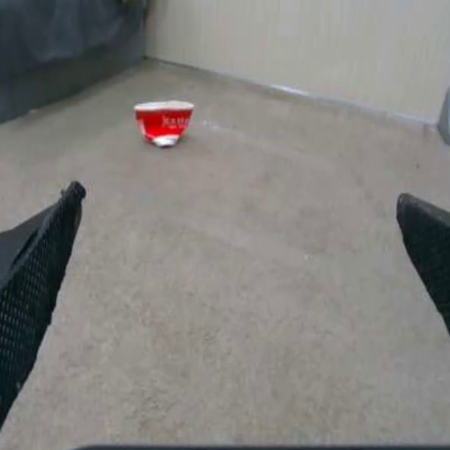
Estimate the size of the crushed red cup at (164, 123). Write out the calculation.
Physical span ~ 13.8 cm
Endpoints: (138, 123), (189, 123)
Span in pixels = 189 - 138 = 51 px
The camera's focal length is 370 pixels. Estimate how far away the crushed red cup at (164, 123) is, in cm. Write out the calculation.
Depth = focal length * physical span / span in pixels = 370 * 13.8 / 51 = 100.1 cm
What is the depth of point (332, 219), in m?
0.80
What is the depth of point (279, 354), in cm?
52.3
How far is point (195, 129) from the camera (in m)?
1.11
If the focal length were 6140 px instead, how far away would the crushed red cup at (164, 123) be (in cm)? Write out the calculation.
Depth = focal length * physical span / span in pixels = 6140 * 13.8 / 51 = 1661.4 cm
